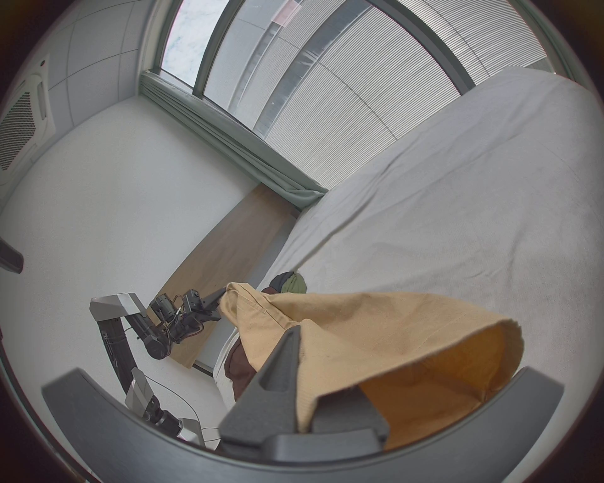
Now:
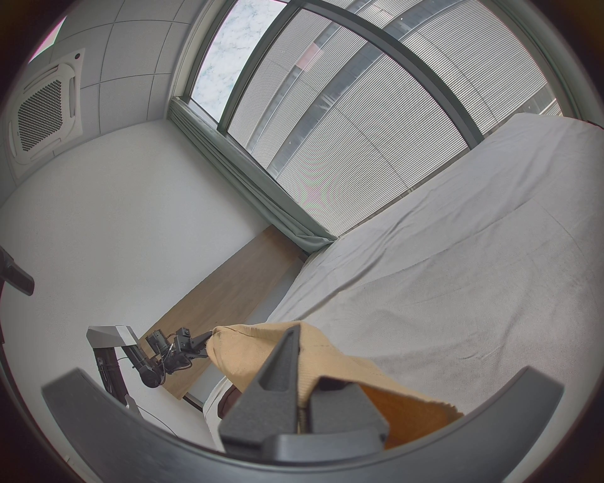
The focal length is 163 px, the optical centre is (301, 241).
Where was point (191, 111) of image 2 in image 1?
[163, 81]
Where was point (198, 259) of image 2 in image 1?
[189, 226]
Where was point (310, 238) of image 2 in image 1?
[301, 192]
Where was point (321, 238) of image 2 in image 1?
[313, 191]
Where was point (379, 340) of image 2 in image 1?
[377, 271]
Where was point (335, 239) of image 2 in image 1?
[326, 191]
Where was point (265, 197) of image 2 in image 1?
[250, 154]
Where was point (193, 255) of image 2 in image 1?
[184, 222]
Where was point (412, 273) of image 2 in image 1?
[405, 205]
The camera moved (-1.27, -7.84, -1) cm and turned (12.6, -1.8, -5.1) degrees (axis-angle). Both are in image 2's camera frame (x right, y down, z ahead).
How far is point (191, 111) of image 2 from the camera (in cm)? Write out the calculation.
Same point in image 1: (163, 81)
Lens distortion: too large to triangulate
Depth by eye ≈ 124.4 cm
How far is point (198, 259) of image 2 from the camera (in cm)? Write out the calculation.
Same point in image 1: (189, 226)
Lens distortion: too large to triangulate
Depth by eye ≈ 103.0 cm
